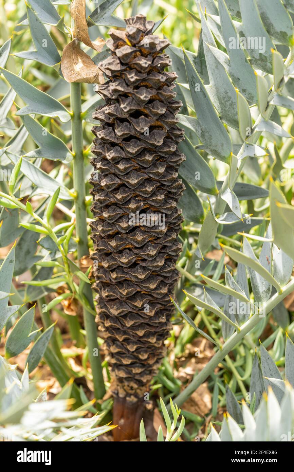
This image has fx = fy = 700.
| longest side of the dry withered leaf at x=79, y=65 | 2 inches |
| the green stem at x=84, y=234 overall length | 13 inches |
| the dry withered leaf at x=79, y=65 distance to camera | 26 inches |
